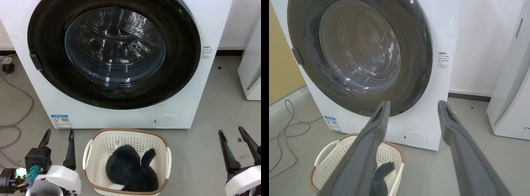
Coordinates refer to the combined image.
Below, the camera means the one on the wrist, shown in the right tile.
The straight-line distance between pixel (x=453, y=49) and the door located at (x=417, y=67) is 11 cm.
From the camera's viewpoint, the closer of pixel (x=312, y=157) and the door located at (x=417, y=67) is the door located at (x=417, y=67).
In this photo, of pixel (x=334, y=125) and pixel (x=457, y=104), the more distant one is pixel (x=457, y=104).
